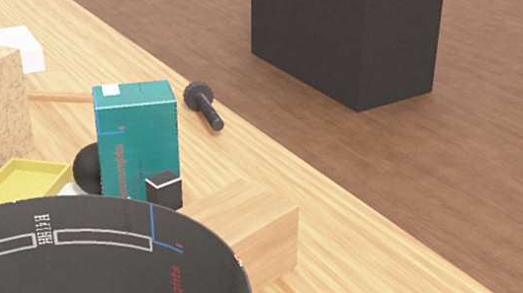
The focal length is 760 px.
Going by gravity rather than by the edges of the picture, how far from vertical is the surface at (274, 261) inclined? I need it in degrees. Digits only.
0
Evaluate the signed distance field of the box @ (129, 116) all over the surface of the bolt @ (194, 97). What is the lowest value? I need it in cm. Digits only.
10.5
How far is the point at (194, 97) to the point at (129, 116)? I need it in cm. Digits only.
22.4
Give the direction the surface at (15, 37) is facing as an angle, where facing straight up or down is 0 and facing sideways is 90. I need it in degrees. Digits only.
0
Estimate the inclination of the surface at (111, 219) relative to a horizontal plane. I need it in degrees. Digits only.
90
